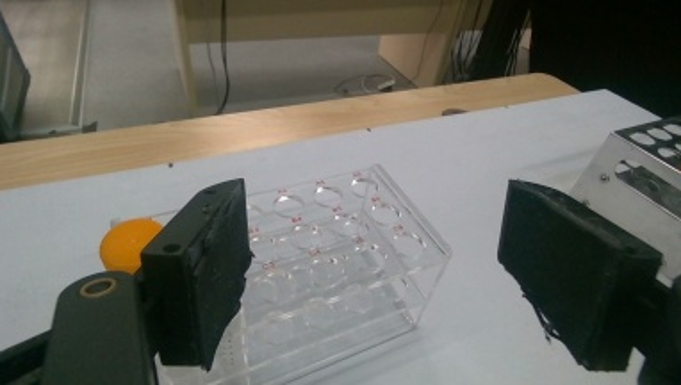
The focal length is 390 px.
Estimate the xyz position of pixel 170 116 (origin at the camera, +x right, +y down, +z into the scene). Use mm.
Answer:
(-711, -316, 1610)

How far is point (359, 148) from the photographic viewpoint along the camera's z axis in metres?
0.385

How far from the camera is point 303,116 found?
18.08 inches

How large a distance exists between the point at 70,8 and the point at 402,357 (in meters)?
3.058

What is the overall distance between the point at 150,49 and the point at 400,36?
1.350 m

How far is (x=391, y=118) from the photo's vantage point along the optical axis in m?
0.478

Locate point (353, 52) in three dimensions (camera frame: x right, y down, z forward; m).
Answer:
(0.081, -0.844, 2.354)

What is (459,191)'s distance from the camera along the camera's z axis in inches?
13.91

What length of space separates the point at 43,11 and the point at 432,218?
296.6 centimetres

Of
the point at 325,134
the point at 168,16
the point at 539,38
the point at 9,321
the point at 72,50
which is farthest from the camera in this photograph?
the point at 168,16

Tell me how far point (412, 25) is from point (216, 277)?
1.757m

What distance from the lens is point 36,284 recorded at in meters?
0.237

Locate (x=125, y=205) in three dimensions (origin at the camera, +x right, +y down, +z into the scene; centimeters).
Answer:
(-16.5, 1.0, 29.4)

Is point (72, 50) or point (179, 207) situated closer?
point (179, 207)

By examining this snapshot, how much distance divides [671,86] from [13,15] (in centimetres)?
310.4

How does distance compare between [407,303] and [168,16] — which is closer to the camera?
[407,303]

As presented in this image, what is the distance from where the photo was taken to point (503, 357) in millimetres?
236

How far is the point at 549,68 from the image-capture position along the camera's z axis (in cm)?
136.6

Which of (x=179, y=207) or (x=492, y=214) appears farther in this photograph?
(x=492, y=214)

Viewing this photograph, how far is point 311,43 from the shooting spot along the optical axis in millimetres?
2395

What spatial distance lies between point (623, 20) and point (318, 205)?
1265 mm

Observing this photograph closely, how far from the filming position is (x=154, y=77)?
6.068ft

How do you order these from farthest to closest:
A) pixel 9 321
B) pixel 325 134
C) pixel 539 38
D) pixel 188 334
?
pixel 539 38 → pixel 325 134 → pixel 9 321 → pixel 188 334
